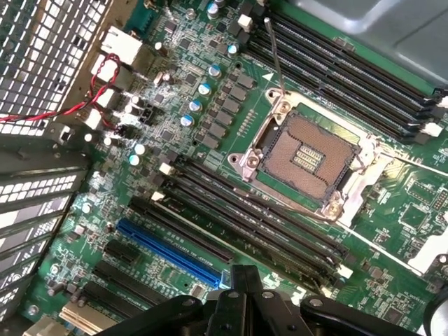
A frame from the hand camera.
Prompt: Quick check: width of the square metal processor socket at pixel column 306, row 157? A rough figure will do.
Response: 57 millimeters.

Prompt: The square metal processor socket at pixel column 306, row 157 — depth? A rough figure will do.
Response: 207 millimeters.

